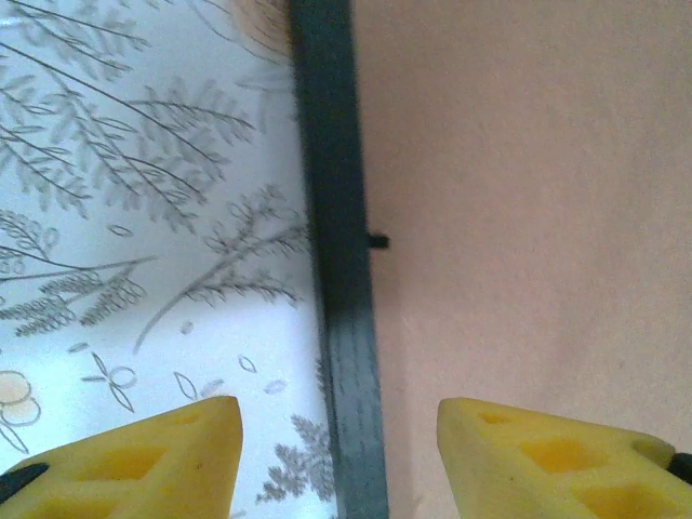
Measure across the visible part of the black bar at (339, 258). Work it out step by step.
Actual size: about 1.6 cm
Opposite edges: (316, 261), (367, 256)
Size in the image = sqrt((367 - 316)^2 + (261 - 256)^2) = 51 px
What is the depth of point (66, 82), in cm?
10.8
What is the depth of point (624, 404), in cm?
17.9
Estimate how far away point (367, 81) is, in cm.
12.7
